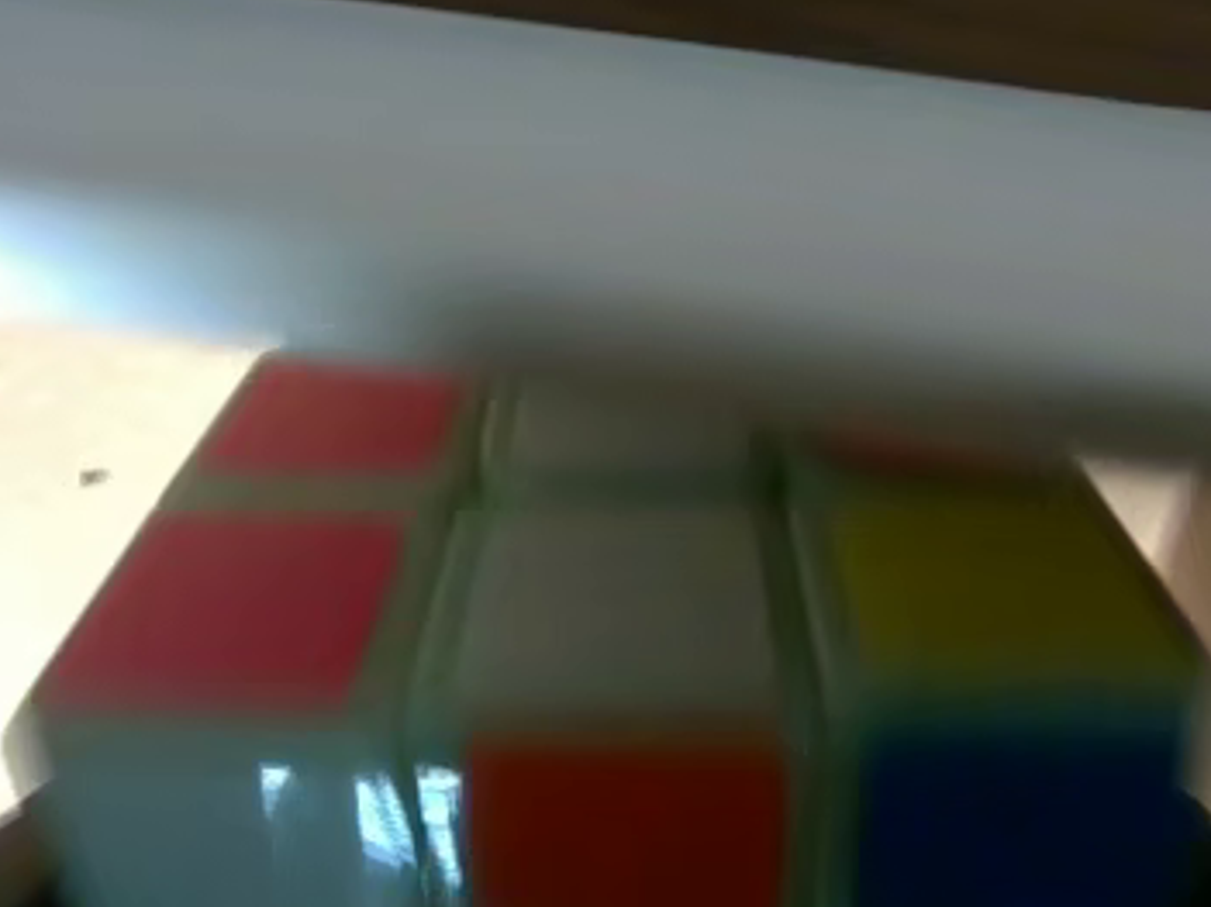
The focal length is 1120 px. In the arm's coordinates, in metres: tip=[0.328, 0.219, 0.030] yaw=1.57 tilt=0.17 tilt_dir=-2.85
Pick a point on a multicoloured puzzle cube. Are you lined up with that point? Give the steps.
Multicoloured puzzle cube: at (622, 670)
Where the gripper would land: (646, 548)
Gap right in the picture ≈ 0.002 m
Gap up in the picture ≈ 0.027 m, ignoring height (the point only appears below the landing spot because of the viewpoint)
Picture right, in the arm's axes = (cos(yaw), sin(yaw)) = (cos(1.57), sin(1.57)) = (0.001, 1.000)
Picture up, in the arm's axes = (-sin(yaw), cos(yaw)) = (-1.000, 0.001)
Move = gap right · picture right + gap up · picture up = 0.002 · (0.001, 1.000) + 0.027 · (-1.000, 0.001) = (-0.027, 0.002) m
Goal = tip + move = (0.328, 0.219) + (-0.027, 0.002) = (0.301, 0.221) m
Length of the move = √((-0.027)² + 0.002²) = 0.027 m
Lined up (within 0.02 m)? 0.027 ≥ 0.02, so no
